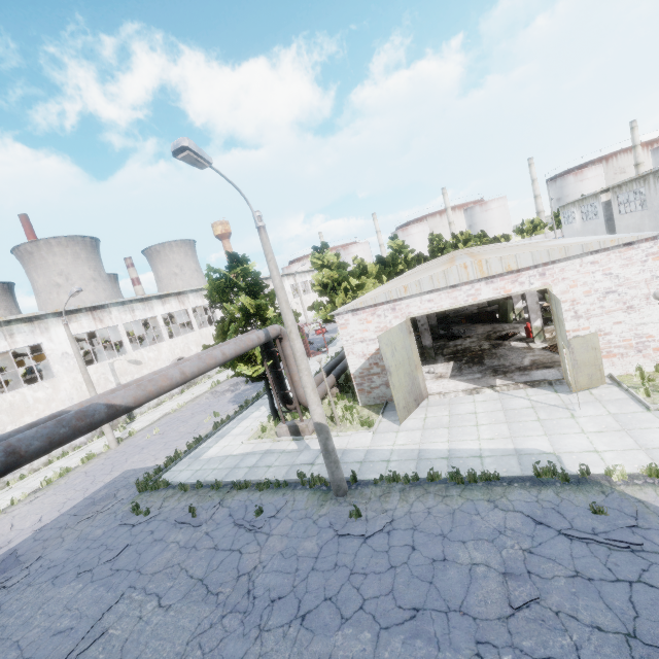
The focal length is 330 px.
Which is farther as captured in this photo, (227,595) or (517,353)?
(517,353)

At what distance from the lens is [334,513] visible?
9641 mm

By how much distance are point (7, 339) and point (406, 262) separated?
55.0m

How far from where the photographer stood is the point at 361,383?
1675cm

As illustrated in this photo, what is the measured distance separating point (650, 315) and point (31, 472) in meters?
33.5

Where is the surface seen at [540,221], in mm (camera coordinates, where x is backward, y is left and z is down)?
(-75938, -48529, -24798)

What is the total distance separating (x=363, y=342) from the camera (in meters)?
16.2

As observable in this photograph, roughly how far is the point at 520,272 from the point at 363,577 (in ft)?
39.2

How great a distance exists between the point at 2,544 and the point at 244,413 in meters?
11.5

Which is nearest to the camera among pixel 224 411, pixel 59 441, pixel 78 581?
pixel 59 441

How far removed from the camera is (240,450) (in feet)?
52.0

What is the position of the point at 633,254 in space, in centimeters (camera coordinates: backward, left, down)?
(-1185, -1094, -269)

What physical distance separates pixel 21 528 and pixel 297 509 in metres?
13.3

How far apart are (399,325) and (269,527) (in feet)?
29.5

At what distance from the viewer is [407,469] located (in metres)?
10.8

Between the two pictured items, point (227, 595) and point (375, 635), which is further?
point (227, 595)

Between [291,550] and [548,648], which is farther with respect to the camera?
[291,550]

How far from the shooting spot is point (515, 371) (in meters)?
15.6

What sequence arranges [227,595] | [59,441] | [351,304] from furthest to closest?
[351,304]
[227,595]
[59,441]

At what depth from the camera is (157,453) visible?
1855 centimetres

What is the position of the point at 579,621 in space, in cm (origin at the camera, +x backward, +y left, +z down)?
(-551, -418, 488)

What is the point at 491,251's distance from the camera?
19828 millimetres

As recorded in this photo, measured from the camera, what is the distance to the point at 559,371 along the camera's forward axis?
14.4 m
